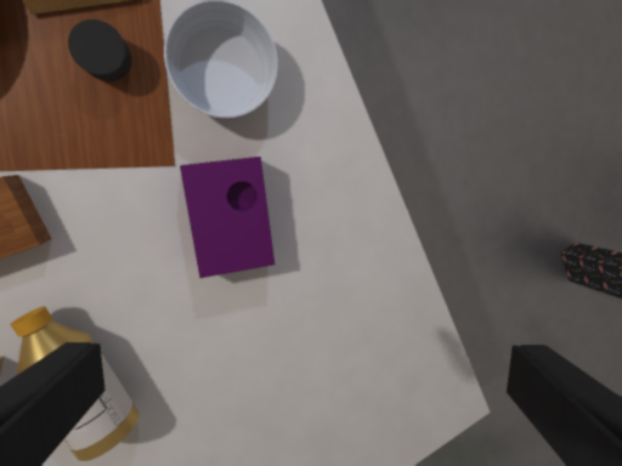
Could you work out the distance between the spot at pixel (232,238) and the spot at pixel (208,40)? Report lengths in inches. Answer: 7.8 inches
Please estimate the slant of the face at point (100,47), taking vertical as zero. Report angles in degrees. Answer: 90 deg
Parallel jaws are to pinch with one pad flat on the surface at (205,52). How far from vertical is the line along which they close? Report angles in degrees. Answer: 0 deg
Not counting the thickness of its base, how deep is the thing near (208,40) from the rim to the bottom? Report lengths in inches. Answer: 1.6 inches
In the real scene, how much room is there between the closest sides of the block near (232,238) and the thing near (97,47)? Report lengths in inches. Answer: 3.8 inches
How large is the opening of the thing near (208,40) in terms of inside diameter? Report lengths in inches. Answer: 3.9 inches
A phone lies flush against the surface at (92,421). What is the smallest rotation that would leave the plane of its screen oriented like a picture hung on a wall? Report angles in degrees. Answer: 71 deg
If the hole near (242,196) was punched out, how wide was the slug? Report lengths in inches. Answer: 1.2 inches
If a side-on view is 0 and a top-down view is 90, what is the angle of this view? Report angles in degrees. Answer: 71 deg
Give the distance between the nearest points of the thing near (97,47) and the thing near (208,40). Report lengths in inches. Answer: 1.3 inches
